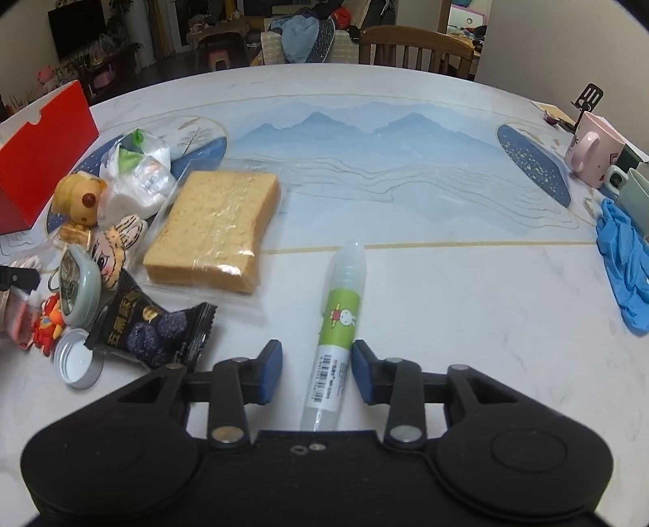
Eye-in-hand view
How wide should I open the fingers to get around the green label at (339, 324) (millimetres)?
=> 18 mm
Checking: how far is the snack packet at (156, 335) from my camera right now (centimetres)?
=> 14.6 cm
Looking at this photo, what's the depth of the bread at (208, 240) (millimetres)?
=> 184 mm
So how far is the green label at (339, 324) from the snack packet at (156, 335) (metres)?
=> 0.101 m
